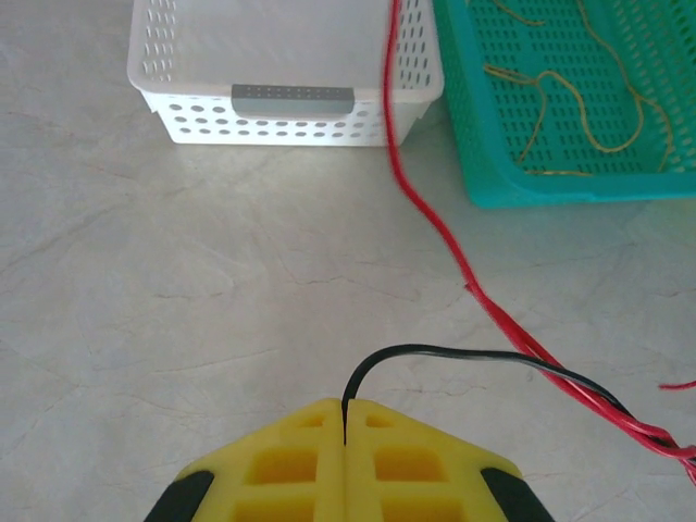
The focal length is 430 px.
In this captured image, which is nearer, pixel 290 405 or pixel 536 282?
pixel 290 405

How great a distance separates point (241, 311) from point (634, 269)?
333 mm

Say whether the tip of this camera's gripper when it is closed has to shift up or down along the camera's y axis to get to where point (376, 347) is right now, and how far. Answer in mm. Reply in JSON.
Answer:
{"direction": "down", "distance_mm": 28}

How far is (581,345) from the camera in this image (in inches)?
13.40

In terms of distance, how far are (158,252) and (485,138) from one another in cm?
24.2

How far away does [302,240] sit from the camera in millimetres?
336

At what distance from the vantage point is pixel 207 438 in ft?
0.940

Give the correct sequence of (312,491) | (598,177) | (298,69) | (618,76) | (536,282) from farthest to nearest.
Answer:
(618,76)
(298,69)
(536,282)
(598,177)
(312,491)

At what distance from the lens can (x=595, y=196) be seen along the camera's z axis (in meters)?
0.258

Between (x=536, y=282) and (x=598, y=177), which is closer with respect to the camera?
(x=598, y=177)

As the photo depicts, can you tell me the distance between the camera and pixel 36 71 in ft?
1.145

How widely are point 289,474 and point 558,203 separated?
0.373 metres

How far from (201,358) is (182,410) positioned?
1.44 inches

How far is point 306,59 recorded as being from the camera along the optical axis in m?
0.381

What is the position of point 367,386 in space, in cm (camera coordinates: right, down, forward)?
(1.8, 9.0, 30.9)

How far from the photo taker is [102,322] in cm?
29.9

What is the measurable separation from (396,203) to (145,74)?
8.06 inches

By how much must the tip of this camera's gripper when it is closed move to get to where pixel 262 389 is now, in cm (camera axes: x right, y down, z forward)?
(-5.7, 5.4, 20.7)

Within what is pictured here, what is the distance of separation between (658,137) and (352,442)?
0.456m

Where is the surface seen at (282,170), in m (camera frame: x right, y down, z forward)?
(-0.049, -0.076, 0.351)

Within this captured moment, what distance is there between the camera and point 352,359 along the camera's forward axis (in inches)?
12.37

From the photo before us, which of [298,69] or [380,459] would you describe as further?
[298,69]

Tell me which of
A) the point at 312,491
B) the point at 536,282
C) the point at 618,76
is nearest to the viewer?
the point at 312,491

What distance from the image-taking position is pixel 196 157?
345 millimetres

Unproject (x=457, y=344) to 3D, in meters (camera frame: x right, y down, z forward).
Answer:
(0.089, 0.063, 0.328)

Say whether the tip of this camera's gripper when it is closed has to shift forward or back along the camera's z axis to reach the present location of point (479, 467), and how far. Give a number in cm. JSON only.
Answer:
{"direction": "back", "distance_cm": 2.9}

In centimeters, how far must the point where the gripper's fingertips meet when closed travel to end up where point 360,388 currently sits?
22.3
